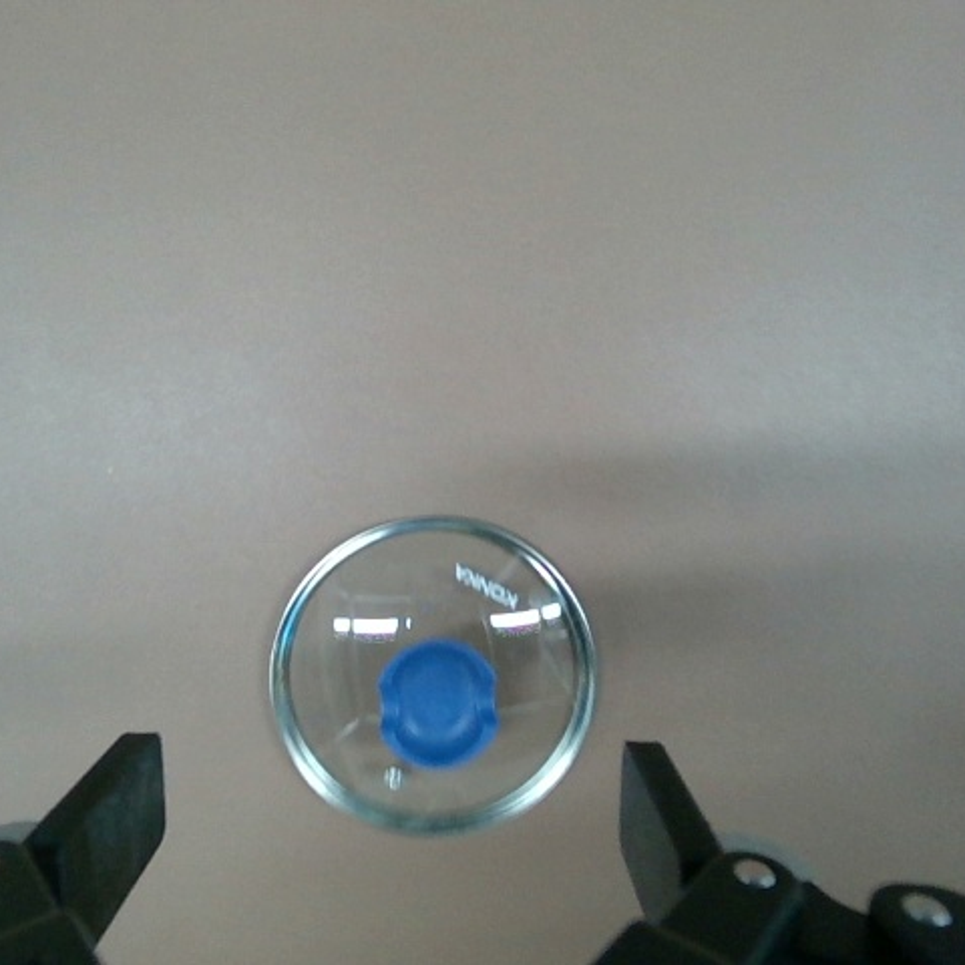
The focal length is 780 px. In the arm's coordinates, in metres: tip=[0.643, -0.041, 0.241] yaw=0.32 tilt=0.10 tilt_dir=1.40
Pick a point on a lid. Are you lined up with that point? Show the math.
Lid: at (433, 674)
Where the gripper would land: (403, 607)
Offset right in the picture ≈ 0.014 m
Offset up in the picture ≈ -0.024 m
Picture right, in the arm's axes = (cos(yaw), sin(yaw)) = (cos(0.32), sin(0.32)) = (0.949, 0.315)
Picture up, in the arm's axes = (-sin(yaw), cos(yaw)) = (-0.315, 0.949)
Move = offset right × picture right + offset up × picture up = 0.014 × (0.949, 0.315) + (-0.024) × (-0.315, 0.949) = (0.021, -0.018) m
New position = tip + move = (0.643, -0.041) + (0.021, -0.018) = (0.664, -0.059) m
Distance to move = √(0.021² + (-0.018)²) = 0.028 m
Lined up (within 0.02 m)? 0.028 ≥ 0.02, so no
